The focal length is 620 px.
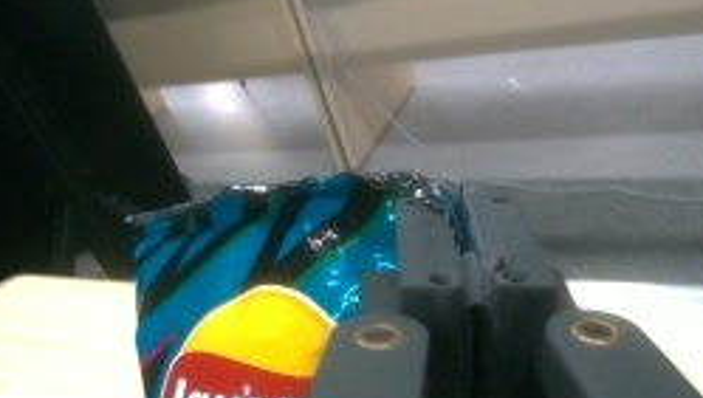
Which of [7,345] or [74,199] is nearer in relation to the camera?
[7,345]

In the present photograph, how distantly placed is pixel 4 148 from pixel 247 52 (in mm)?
634

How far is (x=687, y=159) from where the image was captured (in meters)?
1.441

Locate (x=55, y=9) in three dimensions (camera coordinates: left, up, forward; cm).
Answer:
(57.1, 36.6, 122.2)

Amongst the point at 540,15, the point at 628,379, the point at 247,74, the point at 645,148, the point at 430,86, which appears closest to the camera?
the point at 628,379

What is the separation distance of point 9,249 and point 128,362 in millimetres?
1081

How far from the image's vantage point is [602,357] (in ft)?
0.216

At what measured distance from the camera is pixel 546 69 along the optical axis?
2012 millimetres

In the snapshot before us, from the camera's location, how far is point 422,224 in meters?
0.105

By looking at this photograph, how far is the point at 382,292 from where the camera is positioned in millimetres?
90

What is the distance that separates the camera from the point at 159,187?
1471 millimetres

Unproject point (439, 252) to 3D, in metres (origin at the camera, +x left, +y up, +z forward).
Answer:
(-0.013, -0.008, 0.091)

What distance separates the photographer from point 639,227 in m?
1.320

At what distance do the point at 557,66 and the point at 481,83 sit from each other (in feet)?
0.851

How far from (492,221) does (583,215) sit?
4.593 feet

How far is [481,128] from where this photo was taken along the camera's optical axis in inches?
72.13

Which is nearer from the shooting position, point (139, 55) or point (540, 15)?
point (540, 15)

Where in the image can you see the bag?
[263,278]
